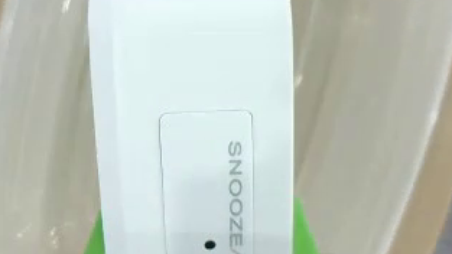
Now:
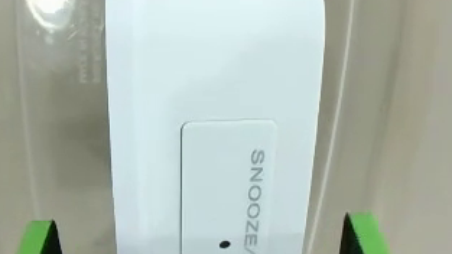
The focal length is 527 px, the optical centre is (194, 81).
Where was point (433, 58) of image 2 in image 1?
[340, 106]
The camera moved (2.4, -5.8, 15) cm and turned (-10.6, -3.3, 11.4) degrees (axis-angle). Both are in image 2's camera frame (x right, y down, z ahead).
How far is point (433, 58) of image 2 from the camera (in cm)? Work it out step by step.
In image 1: (340, 106)
Lens distortion: too large to triangulate
Depth by eye ≈ 17.6 cm
